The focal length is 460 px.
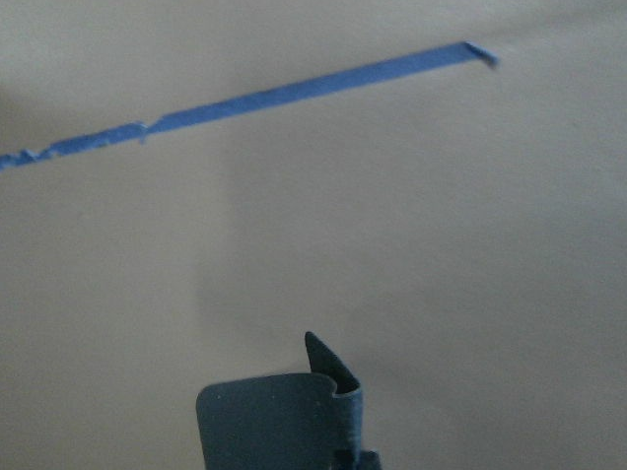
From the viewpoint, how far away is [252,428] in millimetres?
170

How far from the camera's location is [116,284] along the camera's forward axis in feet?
0.848

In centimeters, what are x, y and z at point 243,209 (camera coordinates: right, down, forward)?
(-3.7, -1.3, 23.9)

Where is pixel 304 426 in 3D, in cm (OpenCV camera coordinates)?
(-0.3, 6.6, 15.7)

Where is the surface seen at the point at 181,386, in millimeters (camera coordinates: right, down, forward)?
(-69, 80, 241)

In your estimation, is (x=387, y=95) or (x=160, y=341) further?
(x=160, y=341)

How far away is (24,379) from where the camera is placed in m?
0.273

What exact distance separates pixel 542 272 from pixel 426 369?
66 mm

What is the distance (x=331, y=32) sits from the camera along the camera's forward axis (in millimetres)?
231

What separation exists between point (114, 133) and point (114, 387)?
0.145 metres

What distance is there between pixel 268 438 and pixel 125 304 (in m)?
0.133

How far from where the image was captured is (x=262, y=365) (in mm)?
228

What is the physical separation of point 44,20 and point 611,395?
1.215 feet

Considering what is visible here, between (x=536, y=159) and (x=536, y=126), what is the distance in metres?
0.014

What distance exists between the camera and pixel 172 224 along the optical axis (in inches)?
9.86

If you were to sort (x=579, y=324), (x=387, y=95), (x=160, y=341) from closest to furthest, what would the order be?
(x=579, y=324), (x=387, y=95), (x=160, y=341)

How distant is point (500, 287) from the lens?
200 mm

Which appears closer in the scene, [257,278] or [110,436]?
[257,278]

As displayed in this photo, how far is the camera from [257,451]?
16.4 cm

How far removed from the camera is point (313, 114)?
0.231 metres

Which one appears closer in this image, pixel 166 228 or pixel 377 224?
pixel 377 224

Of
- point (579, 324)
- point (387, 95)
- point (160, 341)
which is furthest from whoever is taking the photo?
point (160, 341)

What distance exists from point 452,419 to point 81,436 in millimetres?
205
